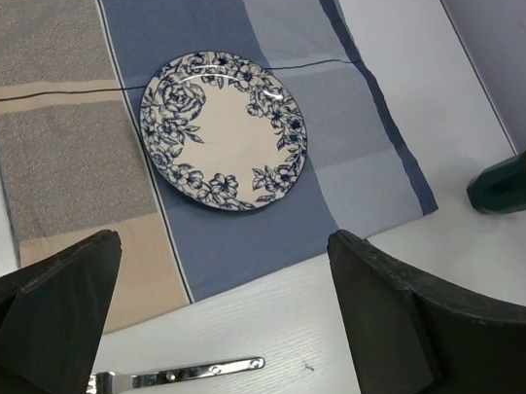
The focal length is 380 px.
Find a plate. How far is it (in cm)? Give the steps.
Pixel: (224, 134)
Edge pixels: (145, 91), (302, 169)
Apparent span = sqrt((302 - 145)^2 + (169 - 91)^2) = 175 px
Real span: about 21.2 cm
Distance = focal length * real span / apparent span = 380 * 21.2 / 175 = 46.0 cm
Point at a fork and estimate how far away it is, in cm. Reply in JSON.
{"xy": [105, 385], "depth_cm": 35.3}
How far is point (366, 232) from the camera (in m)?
0.509
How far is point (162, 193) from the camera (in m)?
0.426
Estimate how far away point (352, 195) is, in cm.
51.9
